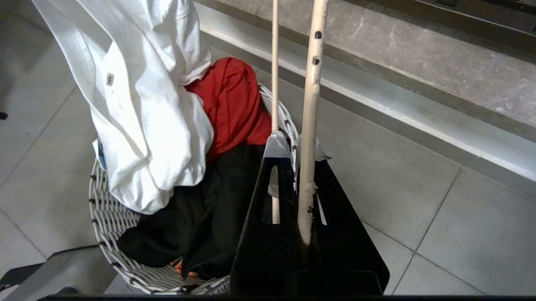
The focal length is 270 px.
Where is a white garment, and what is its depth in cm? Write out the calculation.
Position in the image: (136, 52)
Edges: (90, 107), (210, 59)
Size in the image = sqrt((210 - 90)^2 + (107 - 59)^2) = 129 px
True size ≈ 16.8 cm
Distance = focal length * true size / size in the image = 270 * 16.8 / 129 = 35.2 cm
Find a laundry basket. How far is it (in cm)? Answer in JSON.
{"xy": [159, 280], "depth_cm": 41.1}
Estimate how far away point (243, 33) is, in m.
0.712
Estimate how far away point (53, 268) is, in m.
0.541
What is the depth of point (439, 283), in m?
0.590
